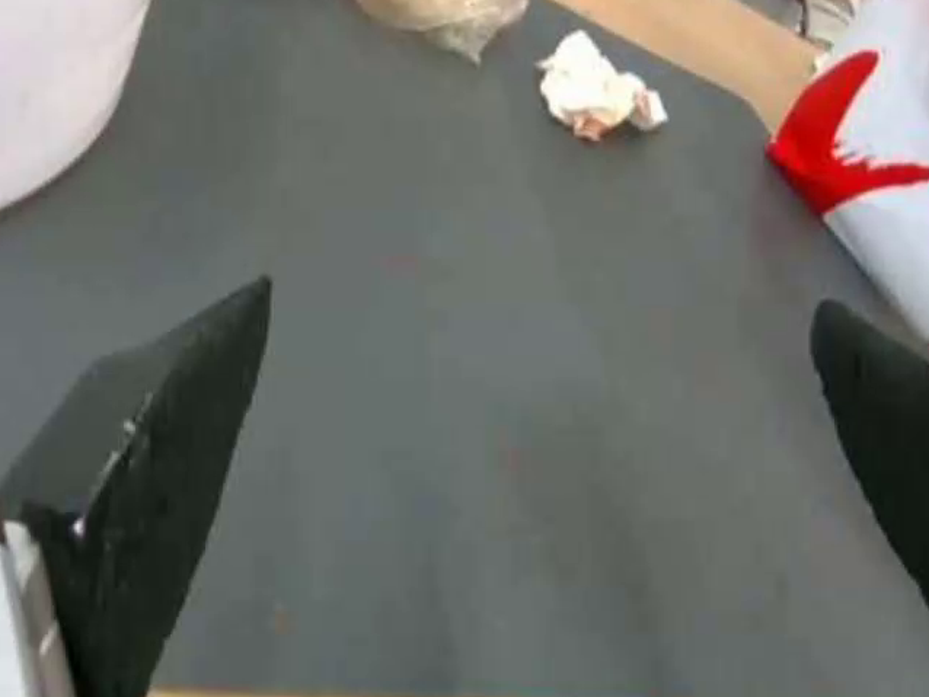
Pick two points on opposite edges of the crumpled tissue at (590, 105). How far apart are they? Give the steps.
Physical size ~ 4.4 cm
Edges: (571, 129), (619, 71)
Size in the image = sqrt((619 - 571)**2 + (129 - 71)**2) = 75 px
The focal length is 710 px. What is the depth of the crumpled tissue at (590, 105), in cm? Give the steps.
Distance from the camera = focal length * physical size / size in the image = 710 * 4.4 / 75 = 41.7 cm
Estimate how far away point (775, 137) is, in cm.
57.7
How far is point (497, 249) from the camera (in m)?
0.297
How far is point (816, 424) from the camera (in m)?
0.336
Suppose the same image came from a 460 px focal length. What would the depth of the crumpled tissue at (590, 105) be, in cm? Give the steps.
Distance from the camera = focal length * physical size / size in the image = 460 * 4.4 / 75 = 27.0 cm
